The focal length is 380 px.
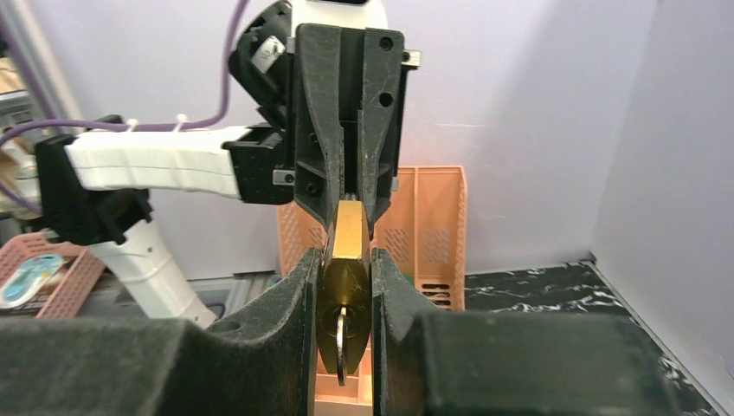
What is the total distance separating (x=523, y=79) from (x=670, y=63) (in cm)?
22.7

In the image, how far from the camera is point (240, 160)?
32.2 cm

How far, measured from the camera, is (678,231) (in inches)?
24.61

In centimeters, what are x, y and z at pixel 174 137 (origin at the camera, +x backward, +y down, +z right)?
(-35.2, -7.0, -18.2)

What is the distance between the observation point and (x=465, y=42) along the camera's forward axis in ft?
2.084

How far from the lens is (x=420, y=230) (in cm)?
74.3

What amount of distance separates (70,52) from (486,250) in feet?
2.898

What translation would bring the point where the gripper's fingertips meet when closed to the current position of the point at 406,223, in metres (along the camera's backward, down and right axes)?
(-0.588, 0.005, 0.084)

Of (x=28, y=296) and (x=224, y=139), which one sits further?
(x=28, y=296)

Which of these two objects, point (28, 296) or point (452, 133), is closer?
point (452, 133)

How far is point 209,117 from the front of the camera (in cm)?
68.7

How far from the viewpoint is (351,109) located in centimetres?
21.3

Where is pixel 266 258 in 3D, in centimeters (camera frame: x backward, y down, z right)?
(-85.2, 10.6, -23.0)

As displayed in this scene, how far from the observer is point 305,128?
0.215 metres

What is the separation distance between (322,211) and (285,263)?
50.8cm

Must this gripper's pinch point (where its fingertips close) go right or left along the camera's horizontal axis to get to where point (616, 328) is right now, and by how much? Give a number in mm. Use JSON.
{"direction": "right", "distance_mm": 30}

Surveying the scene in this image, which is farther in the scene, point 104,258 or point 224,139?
point 104,258

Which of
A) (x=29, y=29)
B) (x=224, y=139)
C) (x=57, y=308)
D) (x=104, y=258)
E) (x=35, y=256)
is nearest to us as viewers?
(x=224, y=139)

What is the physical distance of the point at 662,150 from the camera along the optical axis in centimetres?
64.0

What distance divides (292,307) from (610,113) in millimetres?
813

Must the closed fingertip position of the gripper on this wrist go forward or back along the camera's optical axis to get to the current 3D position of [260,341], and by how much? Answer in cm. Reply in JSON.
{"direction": "back", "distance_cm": 8.8}

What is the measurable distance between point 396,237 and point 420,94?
281 mm

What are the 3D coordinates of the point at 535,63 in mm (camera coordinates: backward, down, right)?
(-657, -261, 295)

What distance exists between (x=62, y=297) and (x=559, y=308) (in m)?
1.002

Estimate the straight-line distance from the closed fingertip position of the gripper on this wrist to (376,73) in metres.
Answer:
0.106

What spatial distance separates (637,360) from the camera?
3.1 centimetres

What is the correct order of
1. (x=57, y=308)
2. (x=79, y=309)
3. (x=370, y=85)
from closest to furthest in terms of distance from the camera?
(x=370, y=85) < (x=57, y=308) < (x=79, y=309)
